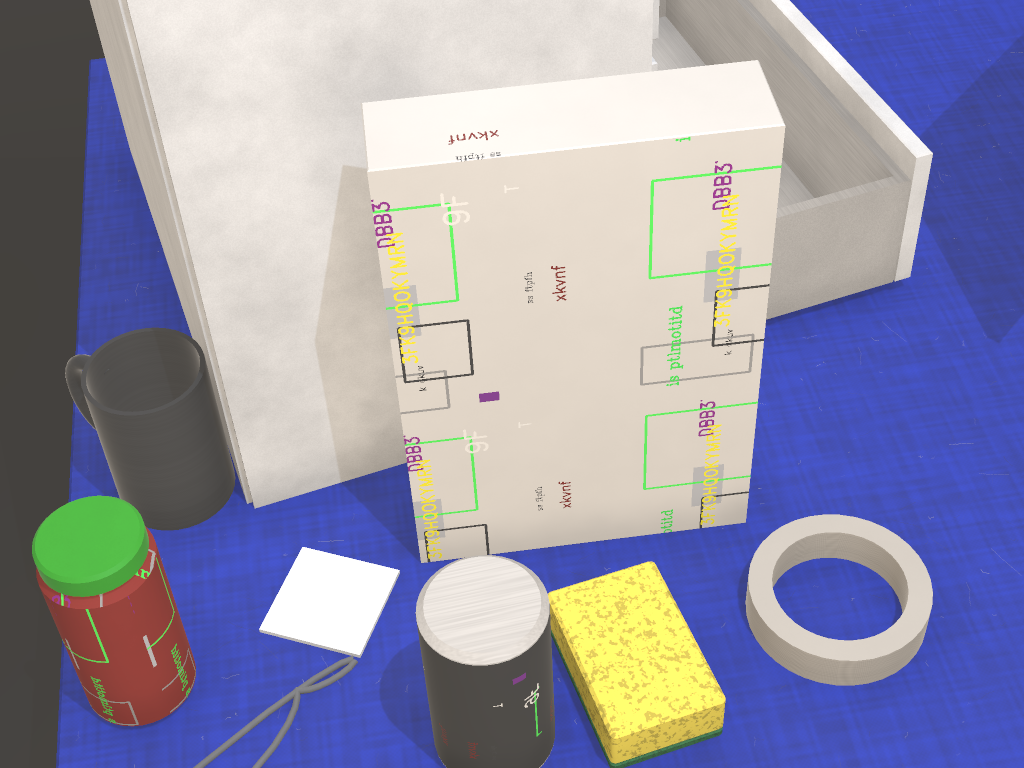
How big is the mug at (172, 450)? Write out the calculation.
Actual size ≈ 12.5 cm
Endpoints: (119, 335), (204, 520)
Apparent size = √((204 − 119)² + (520 − 335)²) = 204 px
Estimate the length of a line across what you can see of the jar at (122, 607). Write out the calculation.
Actual size ≈ 5.9 cm
Endpoints: (58, 629), (171, 592)
Apparent size = √((171 − 58)² + (629 − 592)²) = 119 px
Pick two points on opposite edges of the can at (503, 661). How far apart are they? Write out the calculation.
Actual size ≈ 6.3 cm
Endpoints: (423, 665), (551, 659)
Apparent size = √((551 − 423)² + (665 − 659)²) = 128 px
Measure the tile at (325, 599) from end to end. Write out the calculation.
Actual size ≈ 6.3 cm
Endpoints: (281, 588), (380, 614)
Apparent size = √((380 − 281)² + (614 − 588)²) = 102 px
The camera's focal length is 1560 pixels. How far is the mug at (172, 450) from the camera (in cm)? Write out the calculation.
Distance from the camera = focal length × actual size / apparent size = 1560 × 12.5 / 204 = 95.6 cm
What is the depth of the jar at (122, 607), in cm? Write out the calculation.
Distance from the camera = focal length × actual size / apparent size = 1560 × 5.9 / 119 = 77.3 cm
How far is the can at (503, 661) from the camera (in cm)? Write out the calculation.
Distance from the camera = focal length × actual size / apparent size = 1560 × 6.3 / 128 = 76.8 cm
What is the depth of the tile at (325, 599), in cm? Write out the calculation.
Distance from the camera = focal length × actual size / apparent size = 1560 × 6.3 / 102 = 96.4 cm
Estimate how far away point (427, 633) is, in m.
0.76
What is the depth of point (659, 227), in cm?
77.3
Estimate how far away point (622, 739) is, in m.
0.81
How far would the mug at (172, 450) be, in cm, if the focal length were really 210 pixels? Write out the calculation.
Distance from the camera = focal length × actual size / apparent size = 210 × 12.5 / 204 = 12.9 cm
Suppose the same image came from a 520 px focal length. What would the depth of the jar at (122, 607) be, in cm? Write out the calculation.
Distance from the camera = focal length × actual size / apparent size = 520 × 5.9 / 119 = 25.8 cm
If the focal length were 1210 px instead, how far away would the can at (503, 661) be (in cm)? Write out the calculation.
Distance from the camera = focal length × actual size / apparent size = 1210 × 6.3 / 128 = 59.6 cm
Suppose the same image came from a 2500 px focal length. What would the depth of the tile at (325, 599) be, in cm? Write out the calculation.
Distance from the camera = focal length × actual size / apparent size = 2500 × 6.3 / 102 = 154.4 cm
